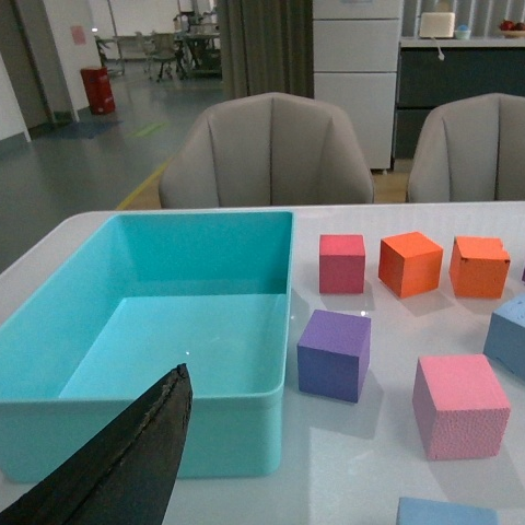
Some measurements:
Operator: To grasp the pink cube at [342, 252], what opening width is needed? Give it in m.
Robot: 0.057 m.
